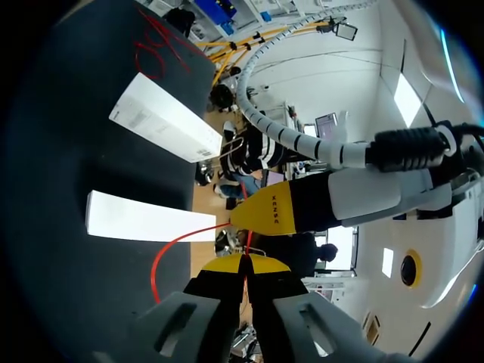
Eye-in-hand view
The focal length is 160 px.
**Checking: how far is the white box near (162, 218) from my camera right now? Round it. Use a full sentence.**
The white box near (162, 218) appears at a camera distance of 10 in.

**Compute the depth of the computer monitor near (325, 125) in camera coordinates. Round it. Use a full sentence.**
The camera is separated from the computer monitor near (325, 125) by 83 in.

